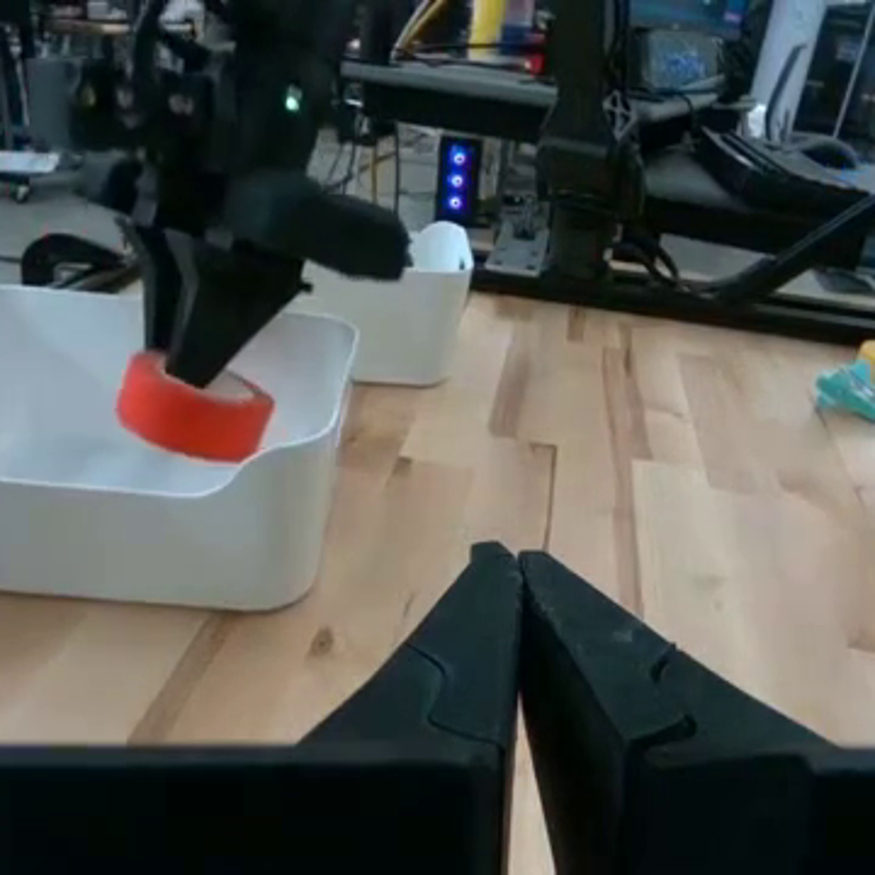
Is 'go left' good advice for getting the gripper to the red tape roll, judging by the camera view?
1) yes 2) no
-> 1
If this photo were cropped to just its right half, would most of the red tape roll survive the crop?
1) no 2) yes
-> 1
